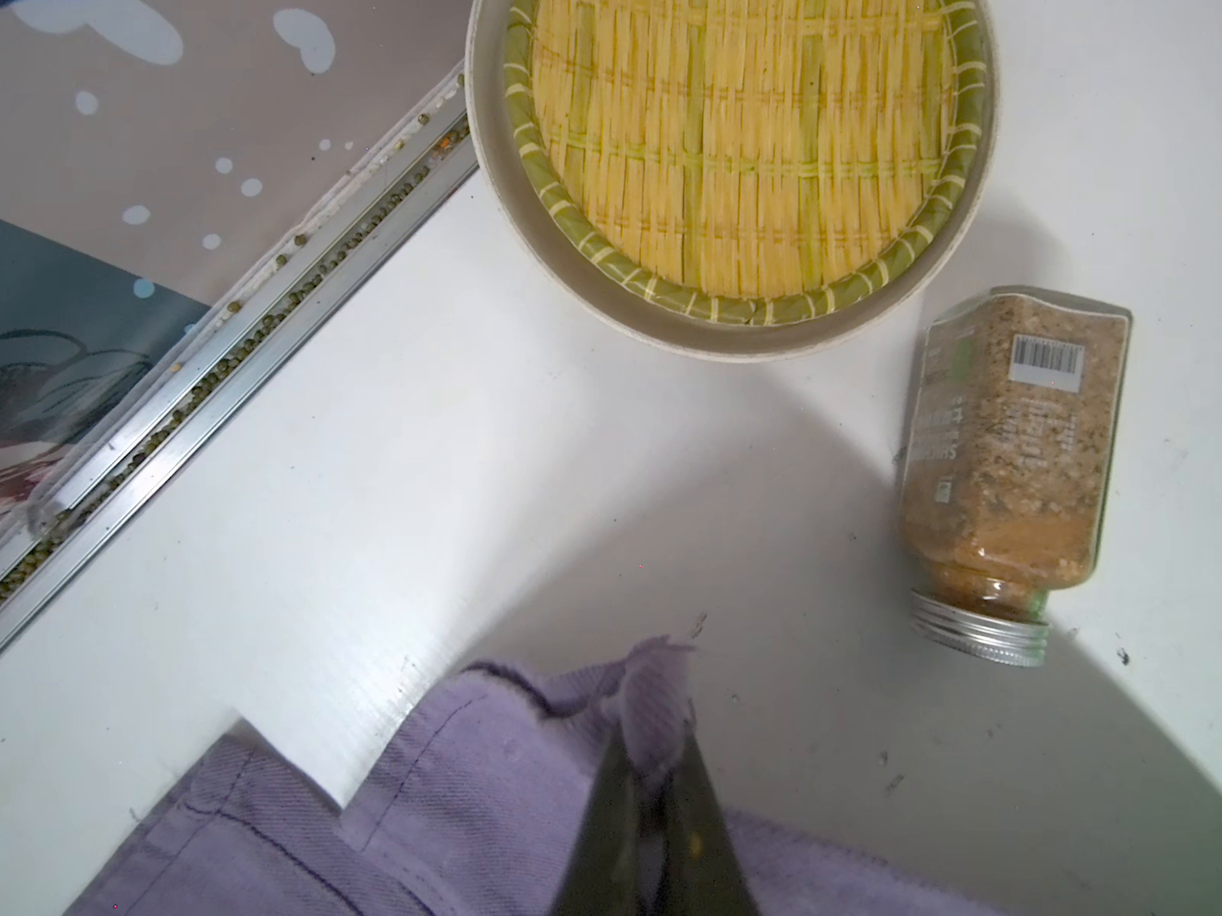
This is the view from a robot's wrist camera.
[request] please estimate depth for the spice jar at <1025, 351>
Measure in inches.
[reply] 6.5 inches.
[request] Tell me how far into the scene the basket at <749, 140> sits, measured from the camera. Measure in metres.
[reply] 0.204 metres.
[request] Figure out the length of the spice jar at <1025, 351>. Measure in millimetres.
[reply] 113 millimetres.
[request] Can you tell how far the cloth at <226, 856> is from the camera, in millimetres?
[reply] 195 millimetres.
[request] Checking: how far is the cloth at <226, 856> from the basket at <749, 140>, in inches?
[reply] 12.9 inches.
